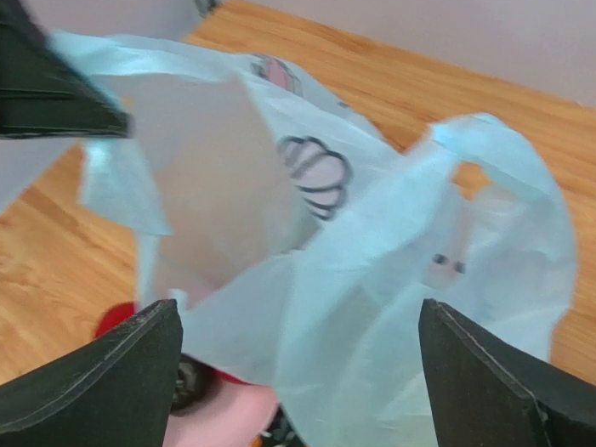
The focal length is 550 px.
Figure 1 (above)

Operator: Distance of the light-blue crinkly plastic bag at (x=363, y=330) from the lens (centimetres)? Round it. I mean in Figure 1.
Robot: The camera is separated from the light-blue crinkly plastic bag at (x=363, y=330) by 32 cm.
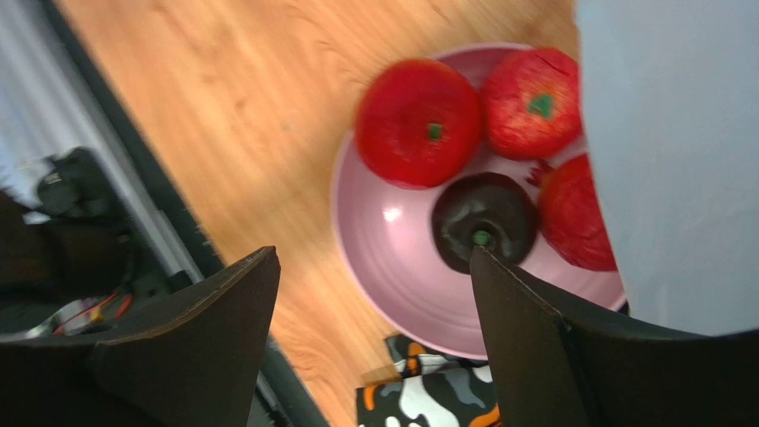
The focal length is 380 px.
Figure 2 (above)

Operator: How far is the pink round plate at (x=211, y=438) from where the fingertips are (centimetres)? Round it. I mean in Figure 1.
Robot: Straight-line range from the fingertips to the pink round plate at (x=211, y=438): 40 cm.
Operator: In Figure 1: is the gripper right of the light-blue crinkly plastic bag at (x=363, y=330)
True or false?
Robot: false
